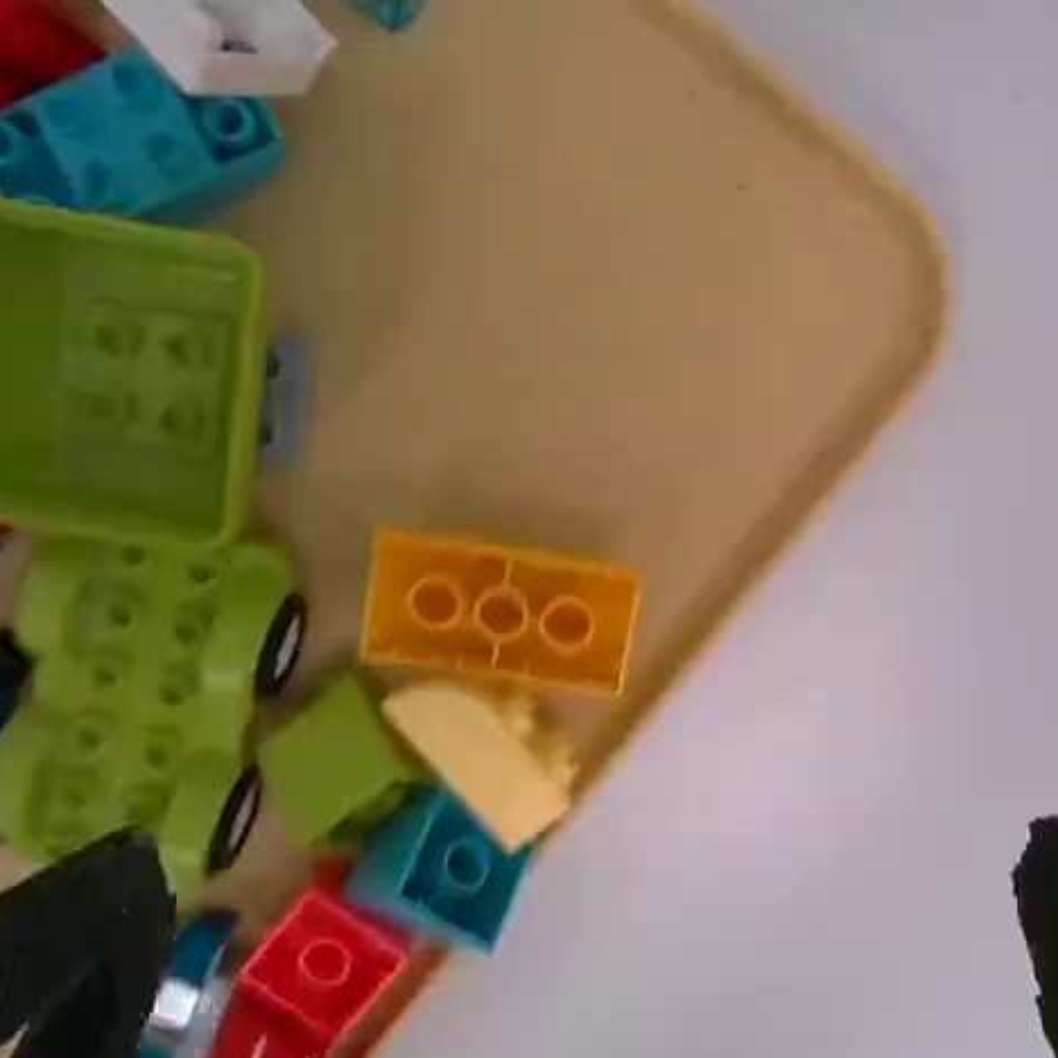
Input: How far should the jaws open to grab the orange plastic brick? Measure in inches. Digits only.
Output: 1.3
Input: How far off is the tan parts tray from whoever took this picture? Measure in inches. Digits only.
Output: 8.7
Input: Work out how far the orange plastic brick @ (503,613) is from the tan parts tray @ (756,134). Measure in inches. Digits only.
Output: 5.4
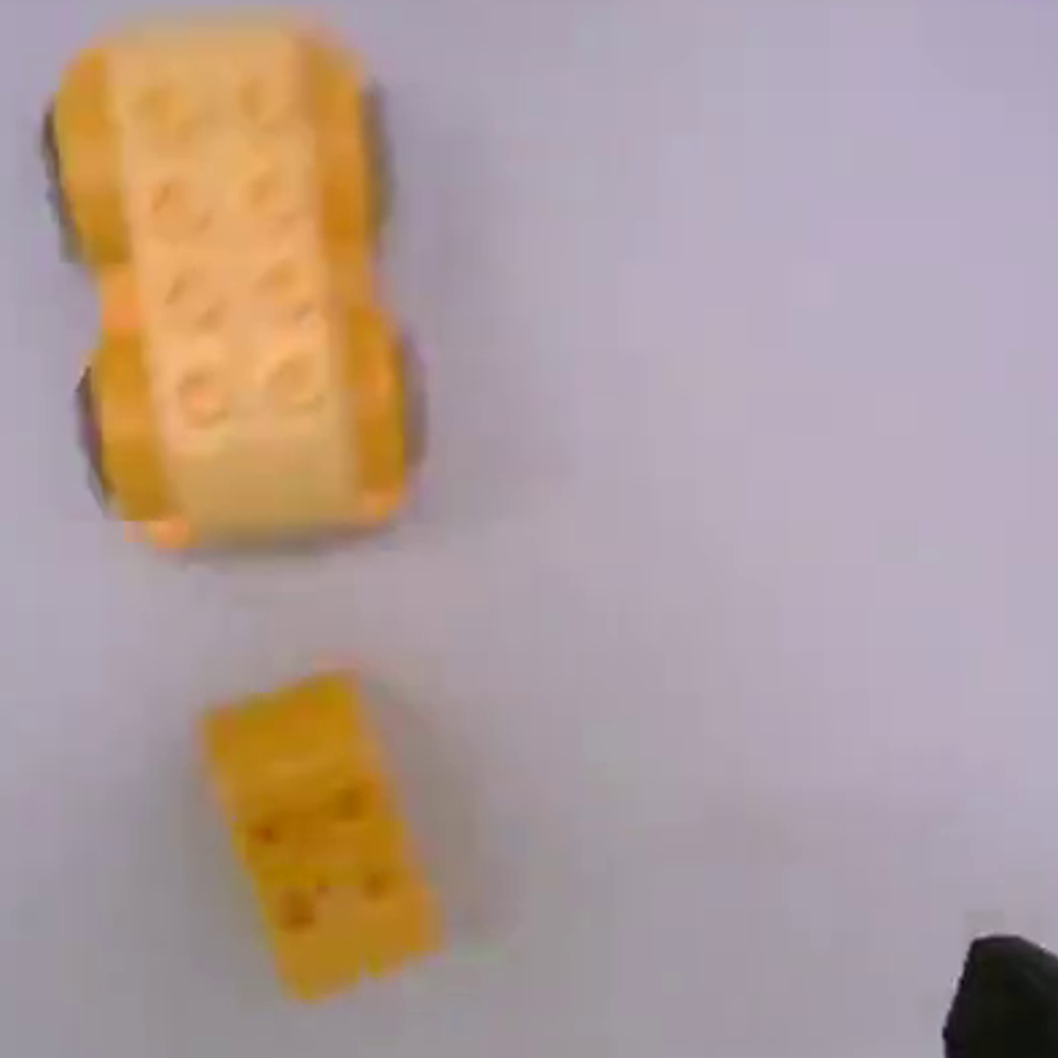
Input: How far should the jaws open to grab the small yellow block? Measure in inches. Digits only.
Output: 1.2
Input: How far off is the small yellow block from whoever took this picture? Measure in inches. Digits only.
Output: 8.0
